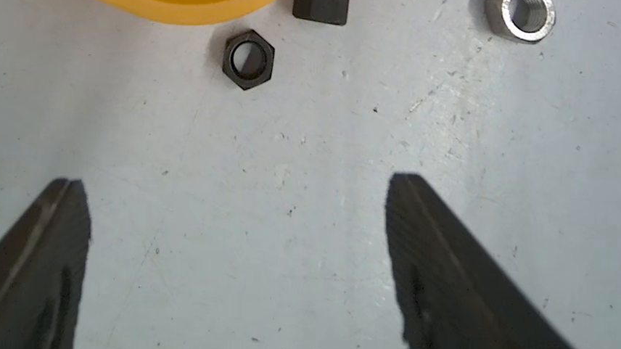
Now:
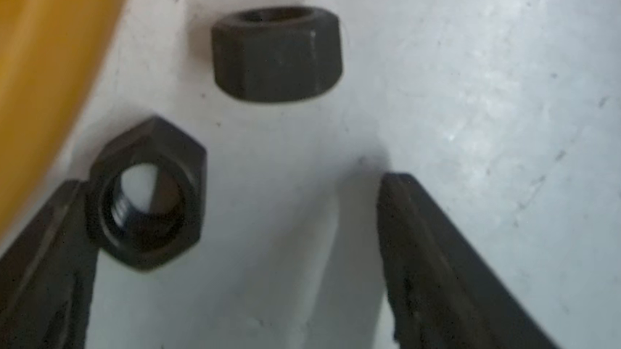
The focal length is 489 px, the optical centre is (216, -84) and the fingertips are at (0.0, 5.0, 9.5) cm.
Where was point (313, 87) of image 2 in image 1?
[335, 20]
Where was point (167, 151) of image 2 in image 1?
[263, 39]
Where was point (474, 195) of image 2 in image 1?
[390, 101]
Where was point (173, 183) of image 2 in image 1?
[261, 53]
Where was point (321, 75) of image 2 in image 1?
[340, 17]
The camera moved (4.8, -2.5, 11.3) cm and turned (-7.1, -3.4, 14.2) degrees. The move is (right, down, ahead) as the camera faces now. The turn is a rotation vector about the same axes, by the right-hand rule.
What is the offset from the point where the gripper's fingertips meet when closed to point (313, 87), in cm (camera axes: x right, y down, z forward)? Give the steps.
In image 1: (335, 20)
Lens distortion: small
Without the rotation = (335, 20) rotated by (7.1, 3.4, -14.2) degrees = (379, -76)
Disparity in y = -76 - 87 = -163 px
Pixels from centre = -76 - (-84) = 8 px
Depth = (focal length * move down - pixels from centre * move ahead) / disparity = (489 * (-2.5) - 8 * 11.3) / (-163) = (-1222.5 - 90.4) / (-163) = -1312.9 / (-163) = 8.1 cm
Right of the camera: about 1.6 cm
Down from the camera: about 2.6 cm
From the fingertips = (right, down, depth) - fingertips = (1.6, 2.6, 8.1) - (0.0, 5.0, 9.5) = (1.6, -2.4, -1.4) cm
Between the fingers? no
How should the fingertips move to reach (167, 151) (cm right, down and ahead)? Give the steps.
In image 1: (263, 39)
Lens distortion: small
Without the rotation = (263, 39) rotated by (7.1, 3.4, -14.2) degrees = (312, -41)
Disparity in y = -41 - 151 = -192 px
Pixels from centre = -41 - (-84) = 43 px
Depth = (focal length * move down - pixels from centre * move ahead) / disparity = (489 * (-2.5) - 43 * 11.3) / (-192) = (-1222.5 - 485.9) / (-192) = -1708.4 / (-192) = 8.9 cm
Right of the camera: about -0.9 cm
Down from the camera: about 4.0 cm
From the fingertips = (right, down, depth) - fingertips = (-0.9, 4.0, 8.9) - (0.0, 5.0, 9.5) = (-0.9, -1.0, -0.6) cm
Between the fingers? maybe
